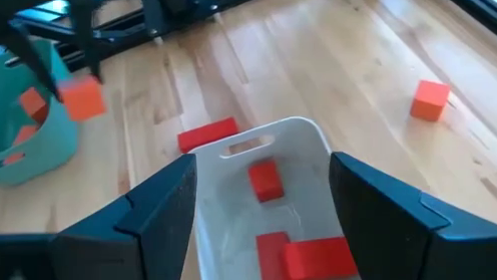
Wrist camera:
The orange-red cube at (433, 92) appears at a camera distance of 345 mm.
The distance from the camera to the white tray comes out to 346 mm.
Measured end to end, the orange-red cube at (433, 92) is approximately 42 mm.
